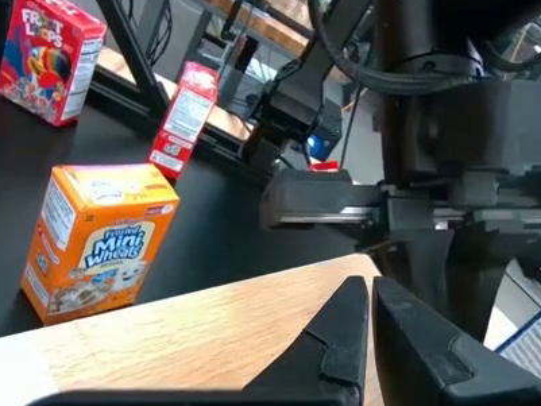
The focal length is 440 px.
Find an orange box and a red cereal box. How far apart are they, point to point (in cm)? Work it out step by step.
Orange box: pixel (109, 207), depth ≈ 28.2 cm
Red cereal box: pixel (55, 38), depth ≈ 44.7 cm
Difference in the image plane ≈ 23.0 cm
Depth difference = 44.7 − 28.2 = 16.5 cm
Distance = √(difference in the image plane² + depth difference²) = √(23.0² + 16.5²) = 28.3 cm
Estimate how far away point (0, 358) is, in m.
0.160
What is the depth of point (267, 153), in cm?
63.1
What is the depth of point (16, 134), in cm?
45.3
